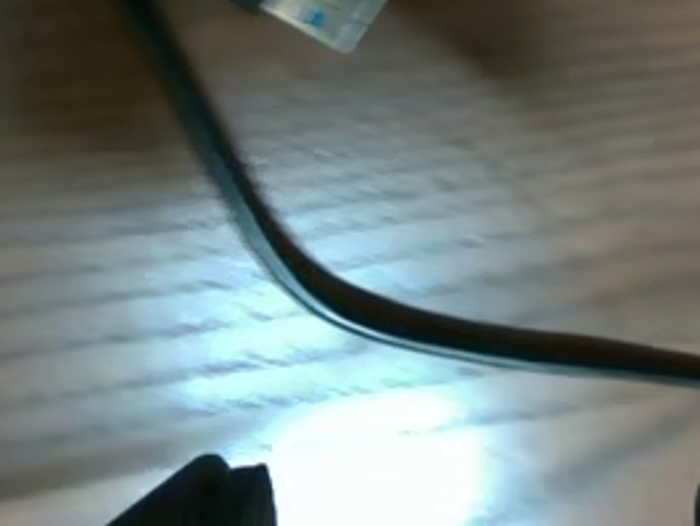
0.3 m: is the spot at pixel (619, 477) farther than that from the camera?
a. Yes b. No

b

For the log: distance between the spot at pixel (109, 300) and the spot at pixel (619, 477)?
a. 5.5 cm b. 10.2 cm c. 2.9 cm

b

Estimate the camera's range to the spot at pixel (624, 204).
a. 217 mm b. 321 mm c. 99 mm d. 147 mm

d

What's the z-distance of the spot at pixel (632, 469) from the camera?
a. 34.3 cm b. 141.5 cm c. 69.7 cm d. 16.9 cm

d

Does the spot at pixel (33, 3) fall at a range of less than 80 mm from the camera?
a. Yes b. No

b

